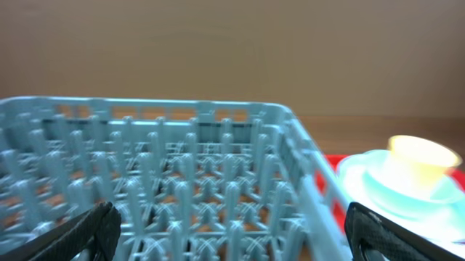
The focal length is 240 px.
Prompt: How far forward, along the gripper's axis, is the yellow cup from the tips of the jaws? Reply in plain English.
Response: Still 0.183 meters.

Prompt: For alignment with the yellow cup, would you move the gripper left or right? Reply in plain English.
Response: Right!

